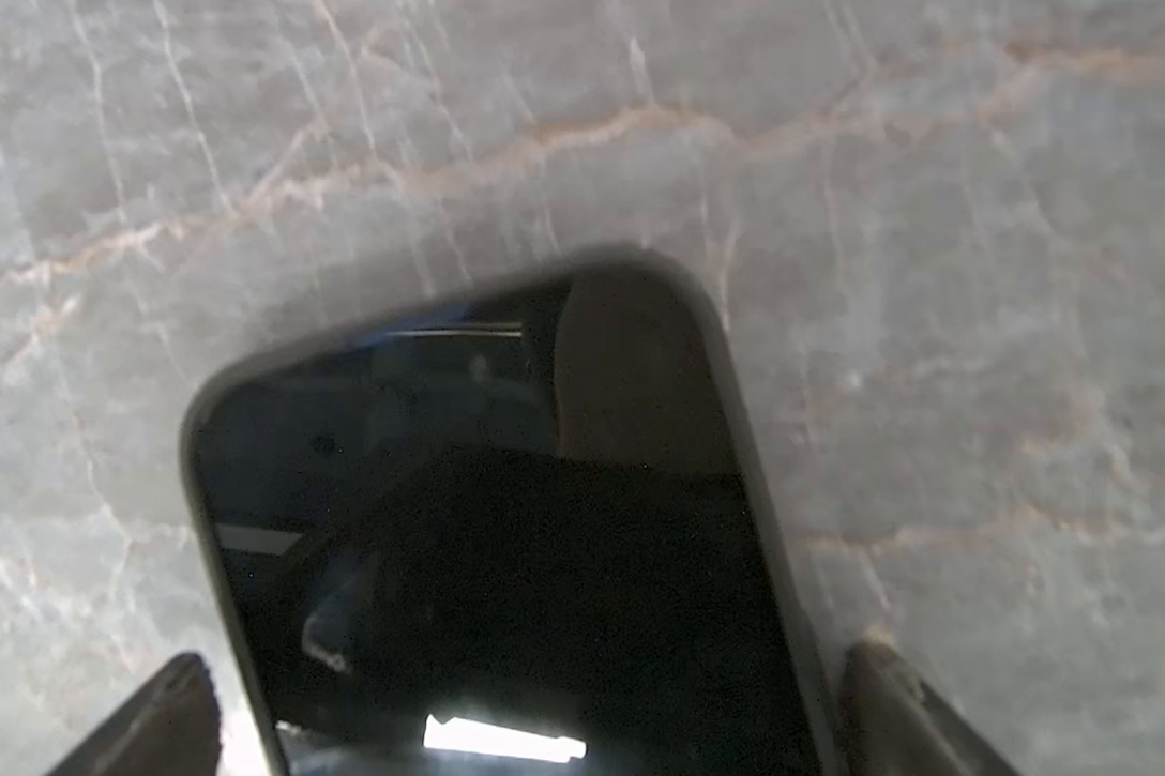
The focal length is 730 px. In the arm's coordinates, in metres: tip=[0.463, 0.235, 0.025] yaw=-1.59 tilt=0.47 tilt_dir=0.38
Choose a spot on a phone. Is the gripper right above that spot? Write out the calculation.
Phone: pixel (530, 671)
Where the gripper would land: (517, 692)
Gap right in the picture: about 0.002 m
Gap up in the picture: about 0.003 m
Picture right, in the arm's axes = (cos(yaw), sin(yaw)) = (cos(-1.59), sin(-1.59)) = (-0.019, -1.000)
Picture up, in the arm's axes = (-sin(yaw), cos(yaw)) = (1.000, -0.019)
Move = gap right * picture right + gap up * picture up = 0.002 * (-0.019, -1.000) + 0.003 * (1.000, -0.019) = (0.003, -0.002) m
Target = tip + move = (0.463, 0.235) + (0.003, -0.002) = (0.466, 0.233) m
Distance to move = sqrt(0.003^2 + (-0.002)^2) = 0.004 m
Lined up (within 0.02 m)? 0.004 < 0.02, so yes
